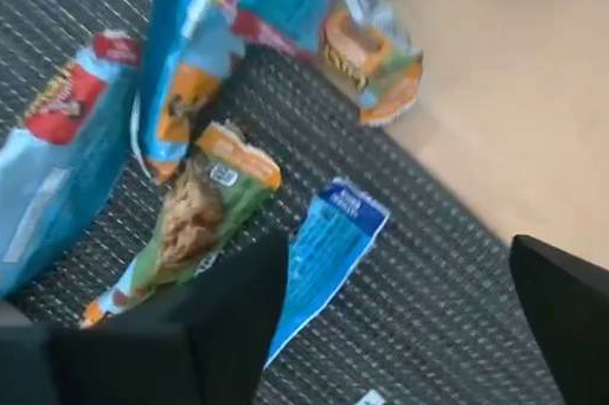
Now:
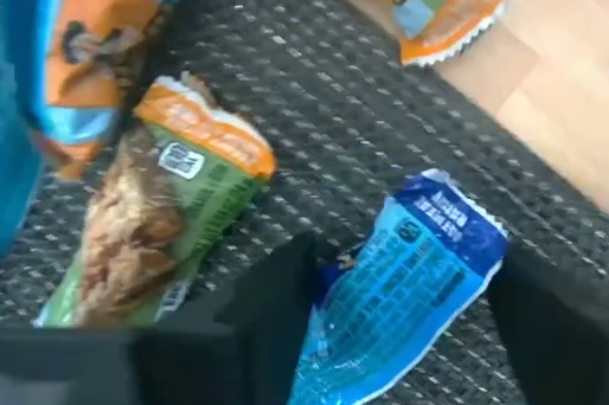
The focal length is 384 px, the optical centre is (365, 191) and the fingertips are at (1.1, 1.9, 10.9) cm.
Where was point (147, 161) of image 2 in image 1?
[203, 174]
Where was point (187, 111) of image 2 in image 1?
[228, 145]
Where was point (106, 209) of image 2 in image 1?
[179, 201]
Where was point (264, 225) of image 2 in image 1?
[269, 219]
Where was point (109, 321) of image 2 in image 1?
[168, 274]
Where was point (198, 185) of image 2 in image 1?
[234, 190]
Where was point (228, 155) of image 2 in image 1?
[252, 173]
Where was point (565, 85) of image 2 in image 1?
[456, 143]
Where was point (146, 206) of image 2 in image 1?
[202, 201]
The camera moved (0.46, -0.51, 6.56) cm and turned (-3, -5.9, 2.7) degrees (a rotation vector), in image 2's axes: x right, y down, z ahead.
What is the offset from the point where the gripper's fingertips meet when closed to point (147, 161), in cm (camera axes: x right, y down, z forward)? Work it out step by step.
Same point in image 1: (203, 174)
Lens distortion: small
Corrected for the turn = (203, 174) rotated by (3, 5.9, -2.7) degrees = (246, 161)
Shift in x = 246 - 147 = 99 px
Pixels from centre = 246 - 365 = -119 px
Depth = (focal length × move right - pixels from centre × move ahead) / shift = (384 × 0.46 - (-119) × 6.56) / 99 = (176.64 - (-780.64)) / 99 = 957.28 / 99 = 9.7 cm
Right of the camera = (x - centre x) × depth / focal length = (147 - 365) × 9.7 / 384 = -5.5 cm
Down from the camera = (y - centre y) × depth / focal length = (161 - 191) × 9.7 / 384 = -0.8 cm
From the fingertips = (right, down, depth) - fingertips = (-5.5, -0.8, 9.7) - (1.1, 1.9, 10.9) = (-6.6, -2.7, -1.2) cm
Between the fingers? no
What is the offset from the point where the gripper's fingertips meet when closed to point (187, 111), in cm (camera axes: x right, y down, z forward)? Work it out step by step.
Same point in image 1: (228, 145)
Lens distortion: small
Corrected for the turn = (228, 145) rotated by (3, 5.9, -2.7) degrees = (268, 132)
Shift in x = 268 - 187 = 81 px
Pixels from centre = 268 - 365 = -97 px
Depth = (focal length × move right - pixels from centre × move ahead) / shift = (384 × 0.46 - (-97) × 6.56) / 81 = (176.64 - (-636.32)) / 81 = 812.96 / 81 = 10.0 cm
Right of the camera = (x - centre x) × depth / focal length = (187 - 365) × 10.0 / 384 = -4.6 cm
Down from the camera = (y - centre y) × depth / focal length = (111 - 191) × 10.0 / 384 = -2.1 cm
From the fingertips = (right, down, depth) - fingertips = (-4.6, -2.1, 10.0) - (1.1, 1.9, 10.9) = (-5.7, -4.0, -0.9) cm
Between the fingers? no
